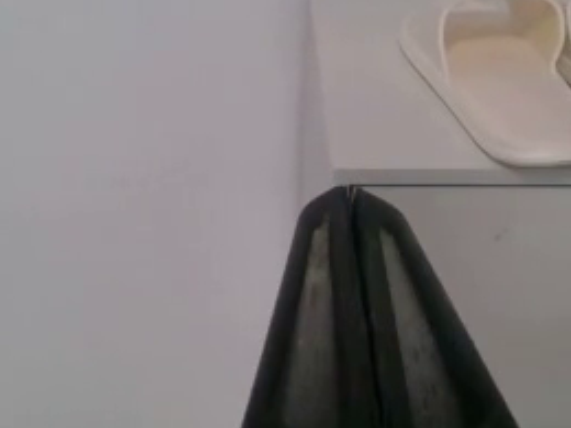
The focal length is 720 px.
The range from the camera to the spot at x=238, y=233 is 673 mm.
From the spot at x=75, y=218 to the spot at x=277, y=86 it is 225 mm.
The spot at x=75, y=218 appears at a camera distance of 655 mm.
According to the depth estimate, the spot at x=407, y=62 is 434 mm from the camera.
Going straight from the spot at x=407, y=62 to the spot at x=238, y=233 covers 289 mm.
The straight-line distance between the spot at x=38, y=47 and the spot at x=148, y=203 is 163 mm.
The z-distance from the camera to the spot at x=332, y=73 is 419 mm.
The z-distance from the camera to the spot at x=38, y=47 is 566 mm.
